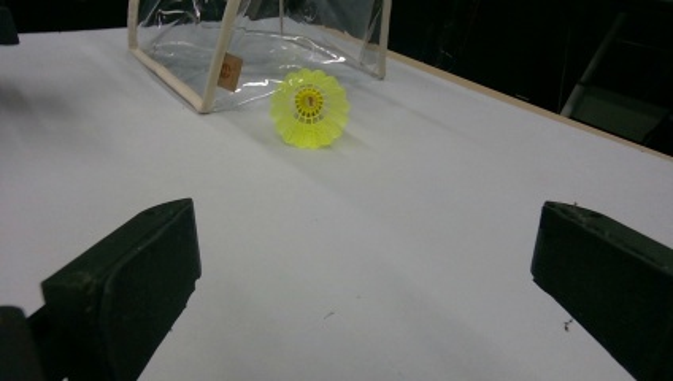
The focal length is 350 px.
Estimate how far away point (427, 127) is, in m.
0.356
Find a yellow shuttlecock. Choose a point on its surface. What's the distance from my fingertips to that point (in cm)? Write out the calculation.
Where the fingertips would meet: pixel (363, 210), depth ≈ 11.2 cm
Yellow shuttlecock: pixel (310, 102), depth ≈ 28.8 cm
Forward = object depth - fingertip depth = 28.8 - 11.2 = 17.6 cm
Right of the fingertips ≈ -3.0 cm
Down from the fingertips ≈ -8.0 cm
Distance = √(forward² + right² + down²) = √(17.6² + (-3.0)² + (-8.0)²) = 19.6 cm
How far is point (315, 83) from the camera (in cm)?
28.4
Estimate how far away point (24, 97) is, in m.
0.311
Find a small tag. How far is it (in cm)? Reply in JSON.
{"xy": [232, 64], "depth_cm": 31.3}
